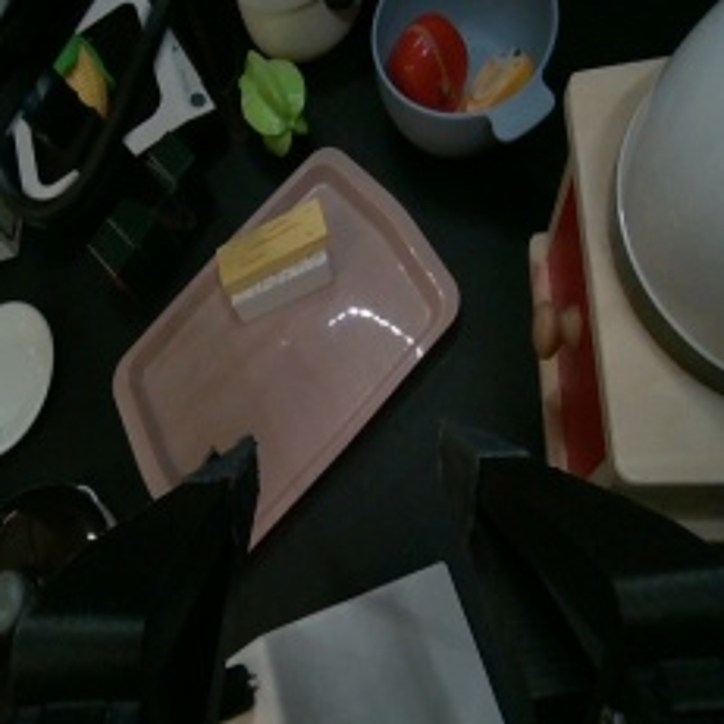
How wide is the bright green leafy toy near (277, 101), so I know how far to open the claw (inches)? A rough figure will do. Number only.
2
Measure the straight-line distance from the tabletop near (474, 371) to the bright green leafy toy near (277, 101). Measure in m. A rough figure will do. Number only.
0.20
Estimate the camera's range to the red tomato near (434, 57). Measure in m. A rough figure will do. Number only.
0.32
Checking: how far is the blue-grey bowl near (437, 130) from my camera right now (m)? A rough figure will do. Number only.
0.31
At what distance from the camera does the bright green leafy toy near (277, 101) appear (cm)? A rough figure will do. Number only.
36
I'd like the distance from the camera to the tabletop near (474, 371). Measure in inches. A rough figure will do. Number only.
12
